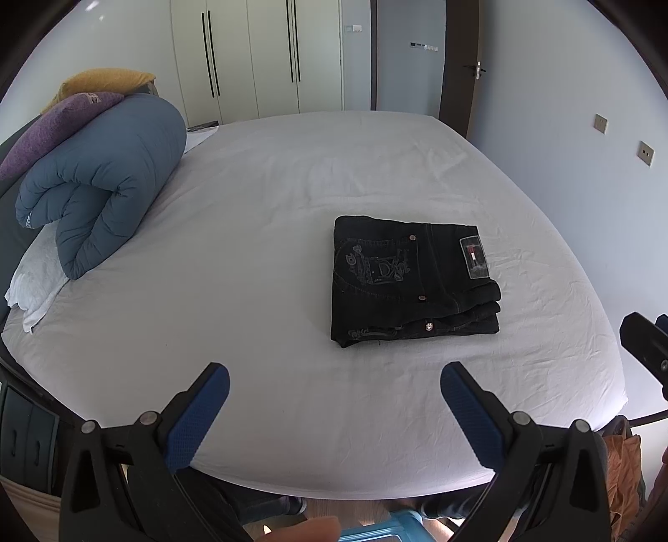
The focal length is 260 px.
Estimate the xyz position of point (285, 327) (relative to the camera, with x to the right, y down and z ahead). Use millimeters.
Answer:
(-71, 59, 372)

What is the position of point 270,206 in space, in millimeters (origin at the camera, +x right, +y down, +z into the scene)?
(-150, -194, 575)

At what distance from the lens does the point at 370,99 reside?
232.2 centimetres

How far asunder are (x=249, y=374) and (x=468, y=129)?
2.641 metres

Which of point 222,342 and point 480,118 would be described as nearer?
point 222,342

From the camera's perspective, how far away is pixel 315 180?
25.43 inches

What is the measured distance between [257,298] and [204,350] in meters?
0.122

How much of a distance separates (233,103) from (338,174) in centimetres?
225.9

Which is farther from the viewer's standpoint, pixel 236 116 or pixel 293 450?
pixel 236 116

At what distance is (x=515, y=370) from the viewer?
317 mm

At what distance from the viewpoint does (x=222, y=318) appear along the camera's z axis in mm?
384

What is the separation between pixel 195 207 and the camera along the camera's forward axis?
23.63 inches

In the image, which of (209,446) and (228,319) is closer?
(209,446)

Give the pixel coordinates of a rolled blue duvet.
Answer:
[105, 184]

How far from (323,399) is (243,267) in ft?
0.909

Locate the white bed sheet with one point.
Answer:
(259, 250)

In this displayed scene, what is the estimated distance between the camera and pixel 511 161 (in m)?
1.480

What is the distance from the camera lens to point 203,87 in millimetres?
1761

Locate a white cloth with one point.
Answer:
(34, 284)

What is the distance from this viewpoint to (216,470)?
240 millimetres
